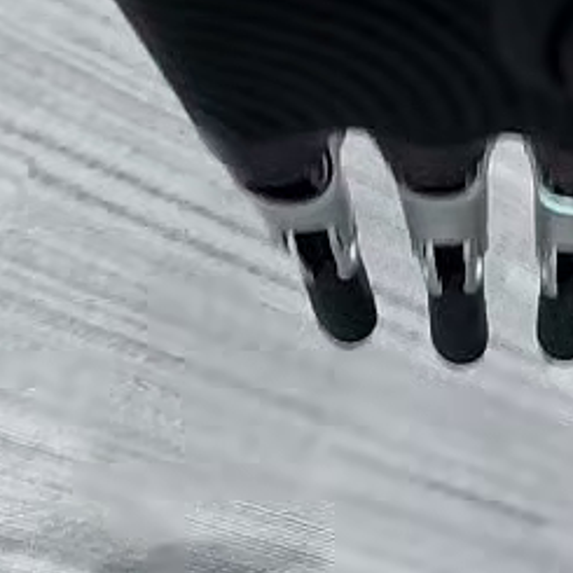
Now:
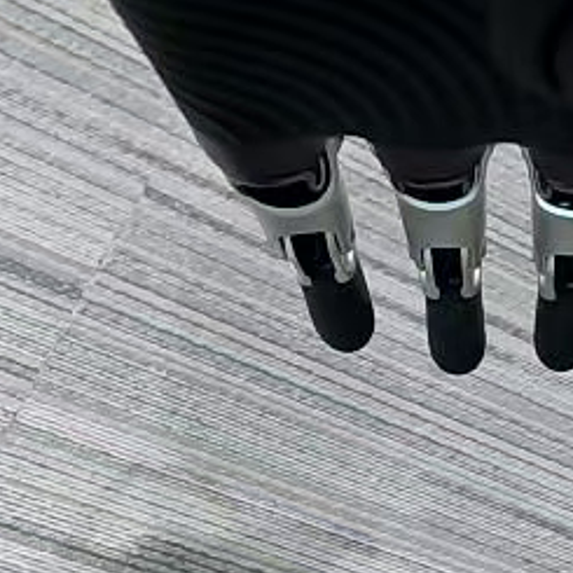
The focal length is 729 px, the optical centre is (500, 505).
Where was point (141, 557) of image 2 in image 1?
[45, 538]
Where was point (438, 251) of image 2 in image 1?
on the gripper
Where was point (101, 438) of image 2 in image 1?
out of view
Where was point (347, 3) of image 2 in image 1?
on the gripper
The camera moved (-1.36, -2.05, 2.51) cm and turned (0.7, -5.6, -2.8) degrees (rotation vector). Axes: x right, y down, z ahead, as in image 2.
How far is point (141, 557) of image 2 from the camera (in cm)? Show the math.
Match in image 1: (45, 538)
Lens distortion: small
Without the rotation = (45, 538) rotated by (-0.7, 5.6, 2.8) degrees = (137, 526)
Disparity in y = 526 - 557 = -31 px
Pixels from centre = 526 - 505 = 21 px
Depth = (focal length * move down - pixels from centre * move ahead) / disparity = (729 * (-2.05) - 21 * 2.51) / (-31) = (-1494.45 - 52.71) / (-31) = -1547.16 / (-31) = 49.9 cm
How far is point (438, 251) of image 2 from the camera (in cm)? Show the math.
Match in image 1: it moves with the camera, so can't triangulate
Estimated depth ≈ 14.9 cm
